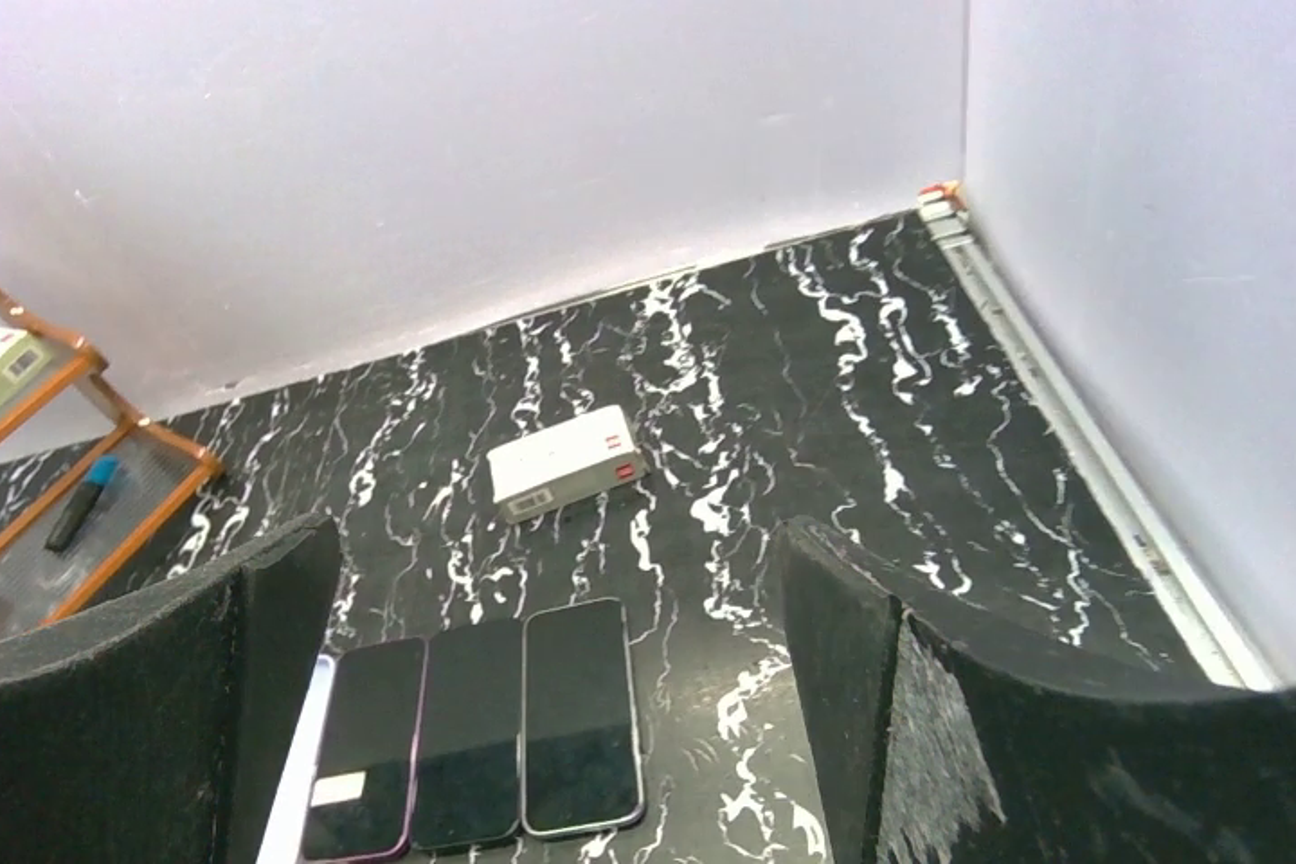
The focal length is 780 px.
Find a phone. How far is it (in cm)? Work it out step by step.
Location: (584, 787)
Edges: (525, 724), (634, 713)
Span in pixels = √((634 - 525)² + (724 - 713)²) = 110 px
Actual span ≈ 7.0 cm
Depth = focal length · actual span / span in pixels = 780 · 7.0 / 110 = 49.6 cm
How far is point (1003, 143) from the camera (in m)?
0.603
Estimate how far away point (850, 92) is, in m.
0.666
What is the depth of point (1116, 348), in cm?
49.5
